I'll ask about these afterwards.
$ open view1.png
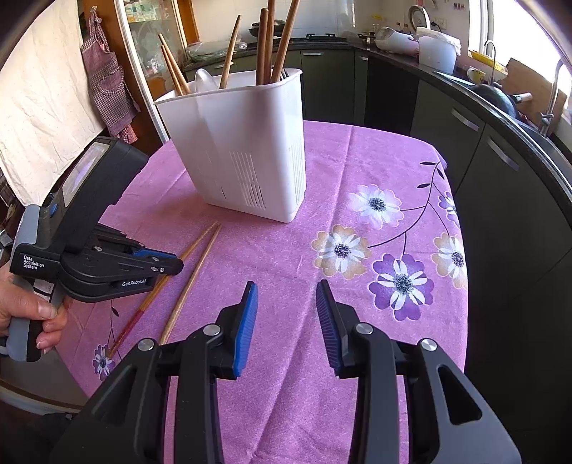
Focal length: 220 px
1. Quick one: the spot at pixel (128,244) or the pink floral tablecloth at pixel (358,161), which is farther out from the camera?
the pink floral tablecloth at pixel (358,161)
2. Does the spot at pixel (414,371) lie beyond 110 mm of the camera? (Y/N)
N
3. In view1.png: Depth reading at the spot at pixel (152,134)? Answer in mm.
1074 mm
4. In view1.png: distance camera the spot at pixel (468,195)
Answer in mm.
508 mm
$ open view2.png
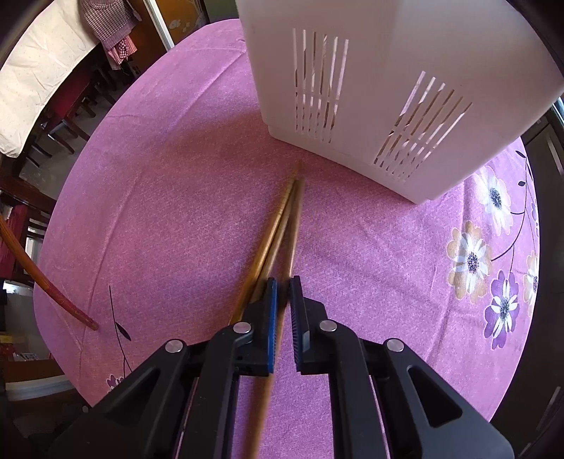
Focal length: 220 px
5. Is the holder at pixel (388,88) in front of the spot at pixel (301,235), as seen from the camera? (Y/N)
Y
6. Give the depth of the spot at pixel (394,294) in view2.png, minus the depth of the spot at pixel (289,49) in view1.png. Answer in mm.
-1017 mm
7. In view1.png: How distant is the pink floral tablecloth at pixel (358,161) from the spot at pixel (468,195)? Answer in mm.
510 mm
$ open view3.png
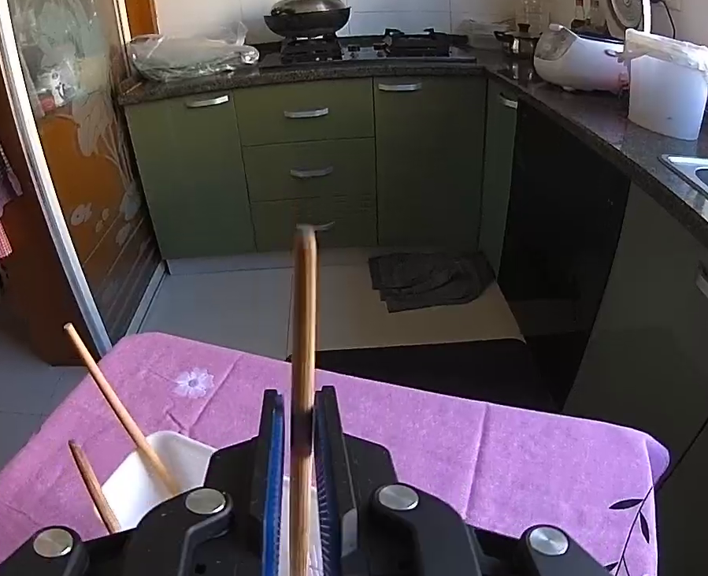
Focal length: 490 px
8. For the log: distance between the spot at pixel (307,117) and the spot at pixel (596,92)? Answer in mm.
940 mm
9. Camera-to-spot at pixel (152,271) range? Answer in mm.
1819 mm
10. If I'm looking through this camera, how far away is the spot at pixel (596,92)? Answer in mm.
1186 mm
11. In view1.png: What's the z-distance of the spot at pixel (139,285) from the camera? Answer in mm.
133 mm
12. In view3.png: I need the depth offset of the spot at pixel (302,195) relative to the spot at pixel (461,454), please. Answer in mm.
1346 mm
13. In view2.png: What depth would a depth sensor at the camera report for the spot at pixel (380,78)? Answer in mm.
64 mm
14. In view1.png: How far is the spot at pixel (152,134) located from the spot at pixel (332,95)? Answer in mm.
1333 mm
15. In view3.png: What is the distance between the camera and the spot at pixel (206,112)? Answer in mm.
1530 mm
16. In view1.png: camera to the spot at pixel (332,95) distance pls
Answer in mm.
1448 mm
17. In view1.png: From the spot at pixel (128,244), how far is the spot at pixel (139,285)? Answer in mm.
73 mm
